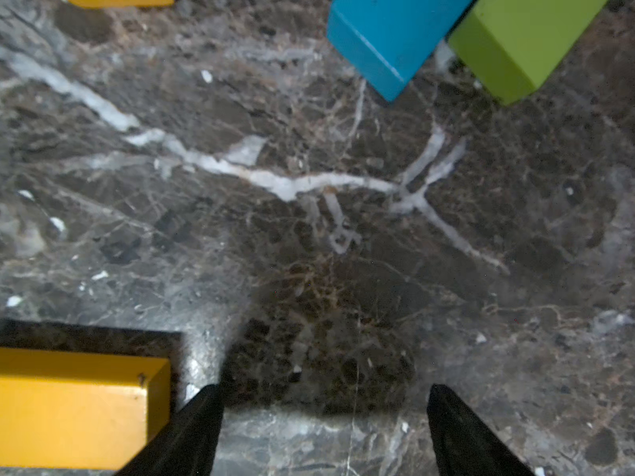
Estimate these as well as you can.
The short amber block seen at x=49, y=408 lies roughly 8.4 centimetres from the fingertips.
